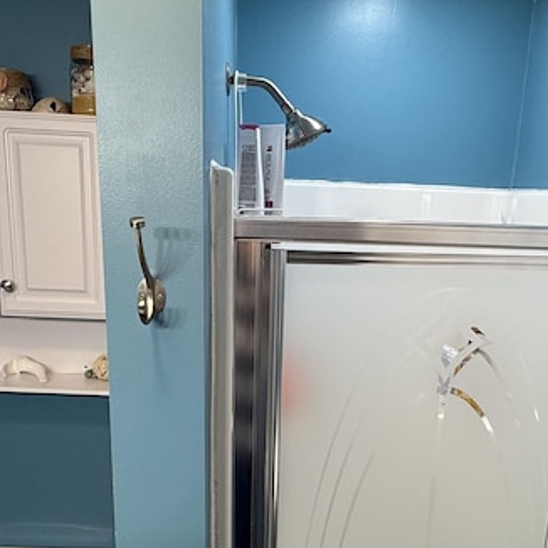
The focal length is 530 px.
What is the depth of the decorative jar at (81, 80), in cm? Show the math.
Edges: (81, 44), (84, 115)
Physical size ~ 18.1 cm
Apparent size = sqrt((84 - 81)**2 + (115 - 44)**2) = 71 px
Distance = focal length * physical size / apparent size = 530 * 18.1 / 71 = 135.1 cm
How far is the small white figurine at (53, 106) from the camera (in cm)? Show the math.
Edges: (33, 106), (69, 107)
Physical size ~ 9.3 cm
Apparent size = sqrt((69 - 33)**2 + (107 - 106)**2) = 36 px
Distance = focal length * physical size / apparent size = 530 * 9.3 / 36 = 136.9 cm
